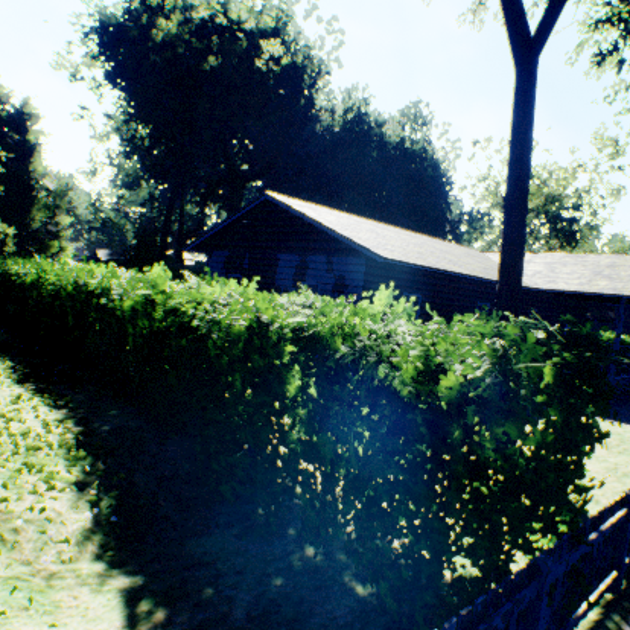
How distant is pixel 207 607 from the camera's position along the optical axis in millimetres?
5004

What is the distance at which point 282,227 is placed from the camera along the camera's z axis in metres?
19.1

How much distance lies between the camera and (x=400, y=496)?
4.50 m

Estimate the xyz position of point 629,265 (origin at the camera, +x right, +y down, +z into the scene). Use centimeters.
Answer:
(1464, -232, 2105)

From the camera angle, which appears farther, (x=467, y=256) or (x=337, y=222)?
(x=467, y=256)

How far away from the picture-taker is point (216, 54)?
4852 centimetres

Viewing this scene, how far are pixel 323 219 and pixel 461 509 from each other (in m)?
14.1

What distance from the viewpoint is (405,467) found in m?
4.57

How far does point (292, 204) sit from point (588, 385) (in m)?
15.0

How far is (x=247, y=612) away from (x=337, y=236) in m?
12.4

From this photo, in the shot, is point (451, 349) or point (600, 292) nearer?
point (451, 349)

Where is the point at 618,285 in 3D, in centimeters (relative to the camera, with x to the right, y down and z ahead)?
(1265, -125, 1884)

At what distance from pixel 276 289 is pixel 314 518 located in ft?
46.9

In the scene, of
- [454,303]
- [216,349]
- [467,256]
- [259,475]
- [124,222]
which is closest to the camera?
[259,475]

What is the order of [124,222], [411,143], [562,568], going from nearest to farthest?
[562,568] < [411,143] < [124,222]

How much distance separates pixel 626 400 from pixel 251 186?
52.2 meters

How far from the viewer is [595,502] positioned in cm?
824

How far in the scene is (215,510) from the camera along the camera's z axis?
7.12 meters

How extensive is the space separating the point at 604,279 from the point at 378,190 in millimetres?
37798

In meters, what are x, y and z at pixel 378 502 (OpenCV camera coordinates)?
(0.66, 1.93, 4.87)

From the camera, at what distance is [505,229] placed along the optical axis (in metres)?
11.4

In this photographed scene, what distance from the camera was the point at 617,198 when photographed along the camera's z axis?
31996 mm

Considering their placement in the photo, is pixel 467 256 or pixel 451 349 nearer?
pixel 451 349
